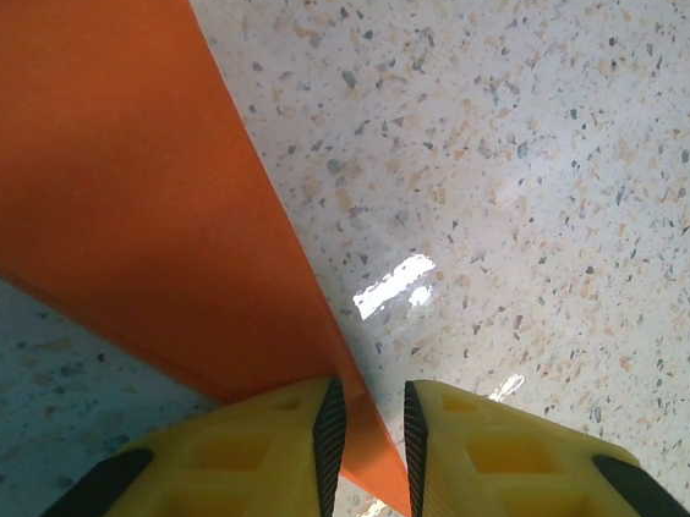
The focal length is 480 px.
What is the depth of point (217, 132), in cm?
7.6
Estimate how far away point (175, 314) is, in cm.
7.7
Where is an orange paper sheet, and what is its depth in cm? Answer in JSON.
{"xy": [126, 205], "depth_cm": 7.1}
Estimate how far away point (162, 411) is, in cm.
8.0
